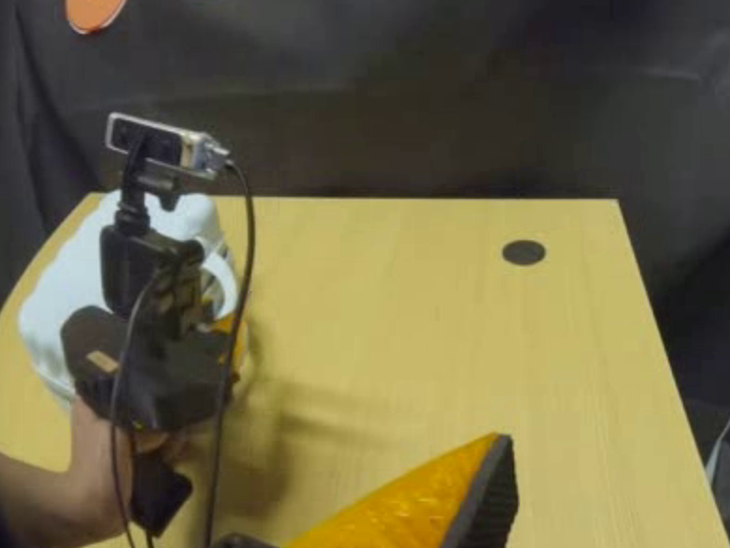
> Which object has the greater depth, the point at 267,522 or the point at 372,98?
point at 372,98
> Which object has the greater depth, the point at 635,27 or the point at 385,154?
point at 385,154
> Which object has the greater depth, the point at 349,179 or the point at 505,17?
point at 349,179
